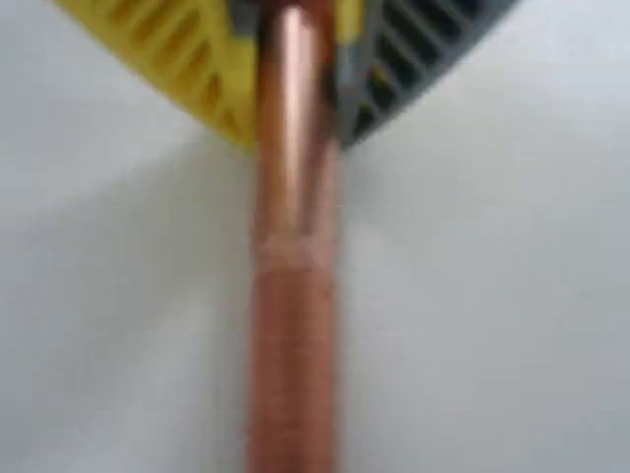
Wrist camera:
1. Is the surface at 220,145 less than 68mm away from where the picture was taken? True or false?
false
